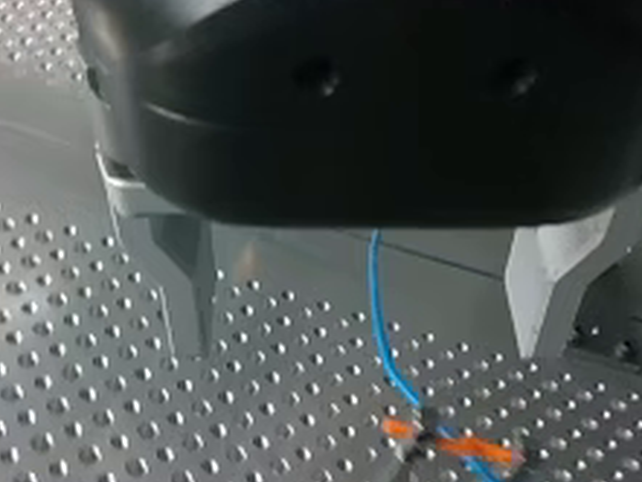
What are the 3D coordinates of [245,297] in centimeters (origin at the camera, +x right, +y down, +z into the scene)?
(-4.0, 3.0, 46.0)

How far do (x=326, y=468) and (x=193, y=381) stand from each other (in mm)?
74

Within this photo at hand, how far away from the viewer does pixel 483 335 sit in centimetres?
49.4

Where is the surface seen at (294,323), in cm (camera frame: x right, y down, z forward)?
(-1.4, 4.3, 45.6)

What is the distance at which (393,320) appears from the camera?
48.0 cm

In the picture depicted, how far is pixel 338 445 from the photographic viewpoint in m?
0.404

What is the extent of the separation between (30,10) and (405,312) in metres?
0.334

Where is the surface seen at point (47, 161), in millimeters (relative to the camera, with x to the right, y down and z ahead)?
(-153, -45, 495)

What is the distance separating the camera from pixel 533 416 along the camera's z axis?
17.92 inches

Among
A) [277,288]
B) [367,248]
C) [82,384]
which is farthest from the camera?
[367,248]

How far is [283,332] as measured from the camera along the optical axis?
17.67 inches

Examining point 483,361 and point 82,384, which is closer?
point 82,384

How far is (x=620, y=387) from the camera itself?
1.621ft

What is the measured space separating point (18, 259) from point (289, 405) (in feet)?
0.496

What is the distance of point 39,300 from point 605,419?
0.979ft

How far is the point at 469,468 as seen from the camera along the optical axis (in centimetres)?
41.5

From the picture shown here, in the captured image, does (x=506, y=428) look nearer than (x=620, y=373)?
Yes

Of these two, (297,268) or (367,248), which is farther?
(367,248)

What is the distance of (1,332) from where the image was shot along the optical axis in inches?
15.60

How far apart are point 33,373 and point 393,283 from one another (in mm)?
209

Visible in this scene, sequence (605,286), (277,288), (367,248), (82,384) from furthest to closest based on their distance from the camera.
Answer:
(605,286)
(367,248)
(277,288)
(82,384)

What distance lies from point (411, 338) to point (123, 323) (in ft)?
0.505

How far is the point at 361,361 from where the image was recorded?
45.0 cm
